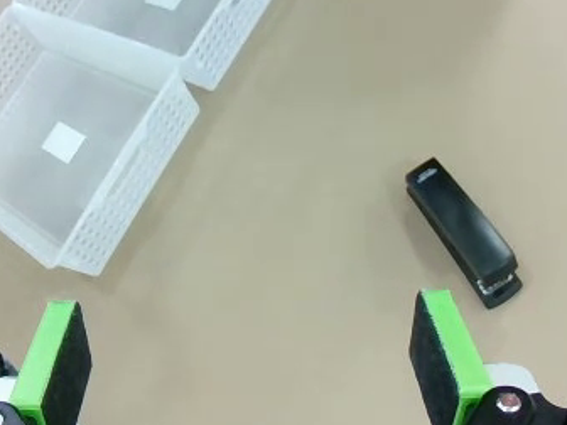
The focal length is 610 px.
what is distance of the black oblong stapler at (485, 258) to the camera
(in millimetres) A rough figure will do.
Answer:
384
Measure the width of the black oblong stapler at (485, 258) from the image. (in millimetres) A rough figure will do.
Answer:
36
